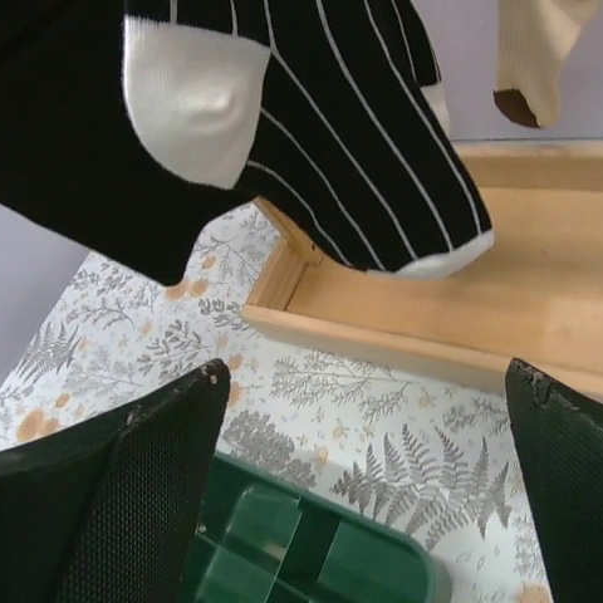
- Horizontal position check: is the brown-beige sock located at <538, 30> right or left of the divided green tray located at <273, 543> in the image?
= right
- Which way, up or down in the image, would the divided green tray located at <273, 543> have to slide to end up at the brown-beige sock located at <538, 30>?
= up
